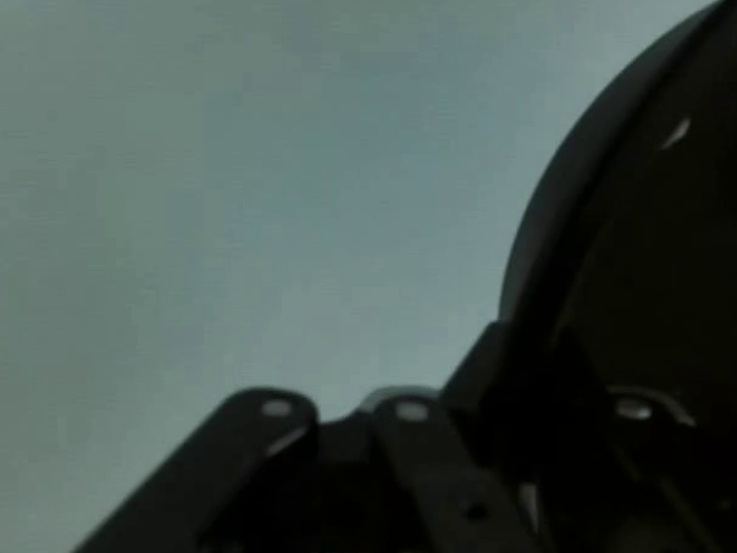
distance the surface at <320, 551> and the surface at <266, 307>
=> Straight-line distance, the surface at <320, 551> to the surface at <266, 307>: 16.5 centimeters.
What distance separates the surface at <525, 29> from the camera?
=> The camera sees the surface at <525, 29> at a depth of 26.2 centimeters.
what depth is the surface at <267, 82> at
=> The surface at <267, 82> has a depth from the camera of 24.2 centimeters.
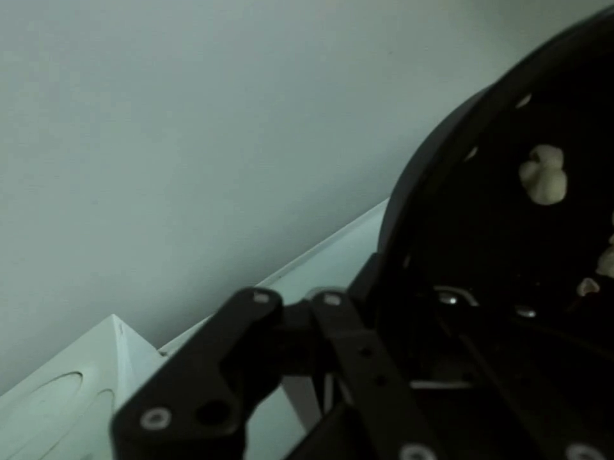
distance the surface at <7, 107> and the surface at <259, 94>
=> Straight-line distance, the surface at <7, 107> to the surface at <259, 94>: 10.0 centimeters.
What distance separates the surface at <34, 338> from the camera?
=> The camera sees the surface at <34, 338> at a depth of 21.8 centimeters.
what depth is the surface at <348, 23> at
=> The surface at <348, 23> has a depth from the camera of 21.7 centimeters.
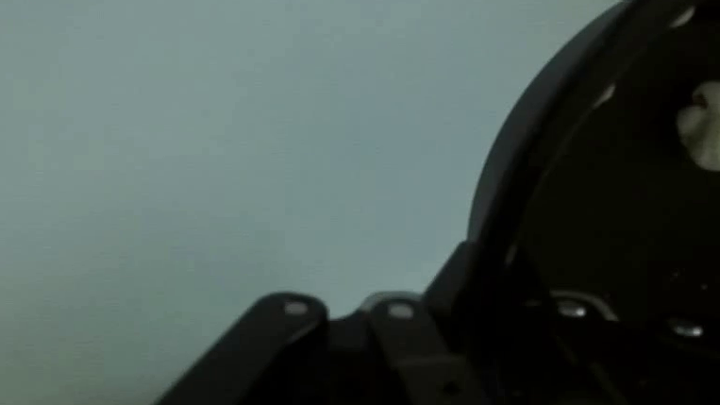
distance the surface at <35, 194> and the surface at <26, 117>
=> Straight-line distance, the surface at <35, 194> to the surface at <26, 117>: 2.6 centimeters.
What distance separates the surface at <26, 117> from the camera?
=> The camera sees the surface at <26, 117> at a depth of 21.3 centimeters.
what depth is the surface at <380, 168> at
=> The surface at <380, 168> has a depth from the camera of 27.0 centimeters.
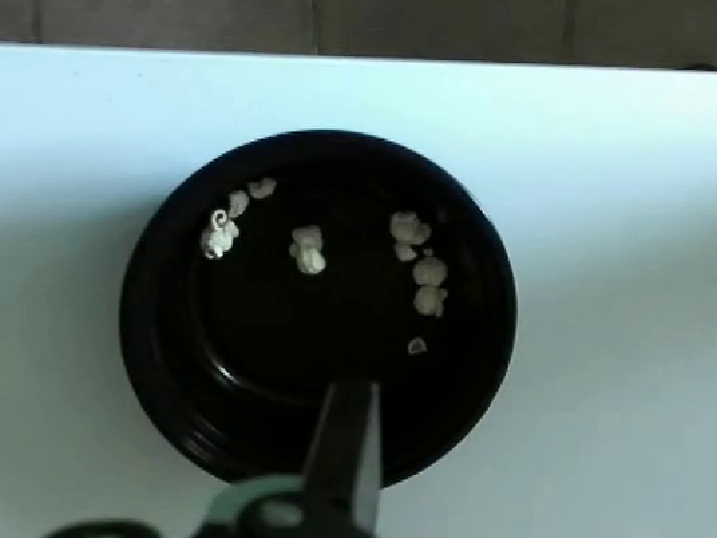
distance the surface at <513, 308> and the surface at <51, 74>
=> Straight-line distance, the surface at <513, 308> to the surface at <51, 74>: 23.2 centimeters.
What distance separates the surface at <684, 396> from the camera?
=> The camera sees the surface at <684, 396> at a depth of 54.2 centimeters.
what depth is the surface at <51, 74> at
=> The surface at <51, 74> has a depth from the camera of 45.6 centimeters.
